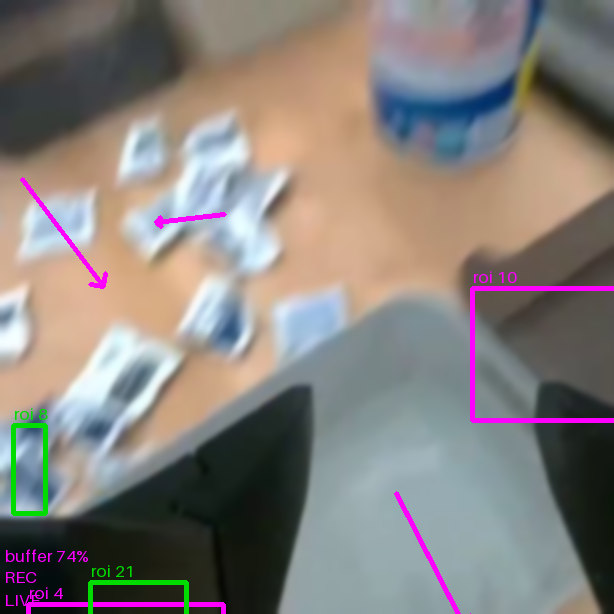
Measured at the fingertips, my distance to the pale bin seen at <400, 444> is 7.6 inches.
